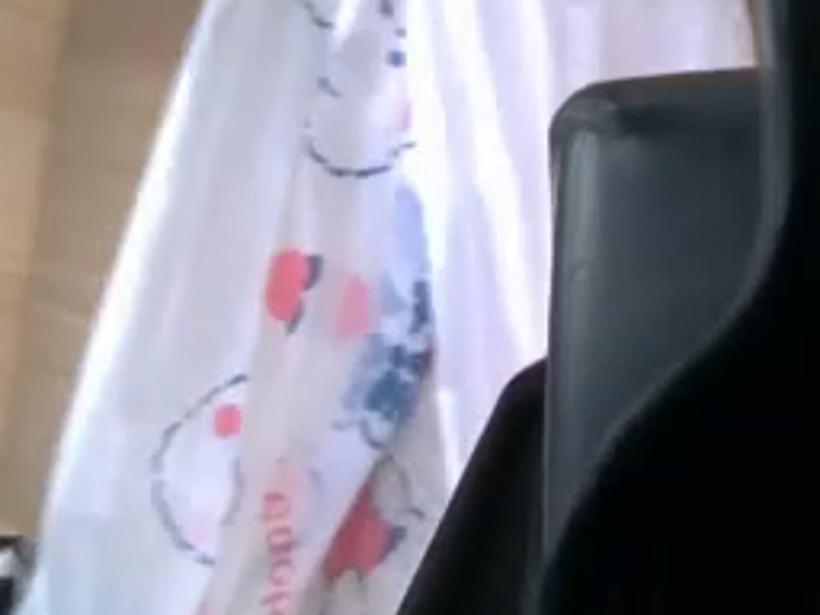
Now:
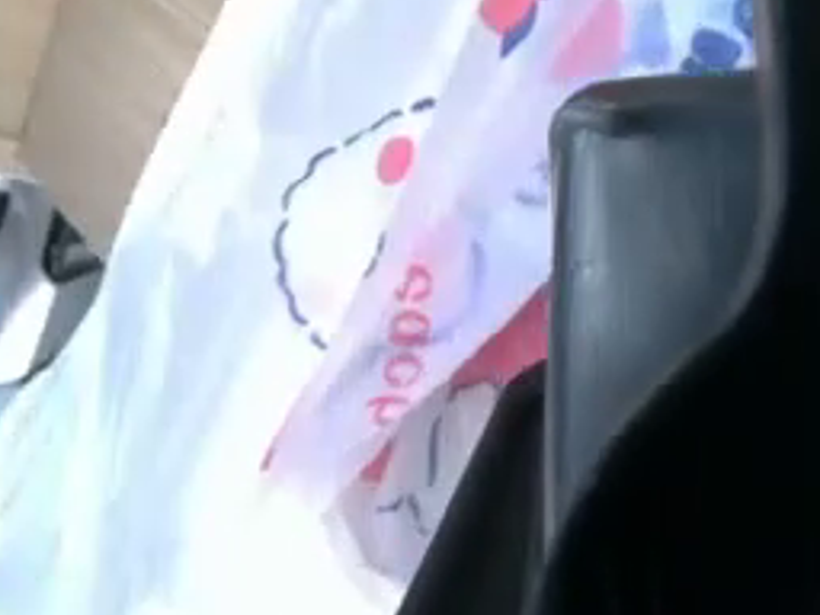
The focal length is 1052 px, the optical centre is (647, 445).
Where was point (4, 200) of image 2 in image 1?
[9, 583]
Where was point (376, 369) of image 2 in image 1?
[263, 576]
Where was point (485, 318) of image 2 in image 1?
[330, 522]
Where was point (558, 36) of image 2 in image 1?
[328, 311]
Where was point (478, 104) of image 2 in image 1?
[283, 368]
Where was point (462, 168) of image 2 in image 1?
[286, 415]
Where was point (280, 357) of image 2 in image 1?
[179, 576]
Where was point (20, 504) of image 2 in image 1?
out of view
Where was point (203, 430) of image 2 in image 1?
out of view
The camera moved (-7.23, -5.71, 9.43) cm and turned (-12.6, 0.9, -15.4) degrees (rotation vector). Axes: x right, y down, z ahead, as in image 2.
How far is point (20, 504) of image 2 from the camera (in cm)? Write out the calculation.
Same point in image 1: out of view, so can't triangulate
Depth by eye ~ 24.2 cm
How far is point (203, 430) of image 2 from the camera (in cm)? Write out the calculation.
Same point in image 1: out of view, so can't triangulate
Depth by eye ~ 28.0 cm
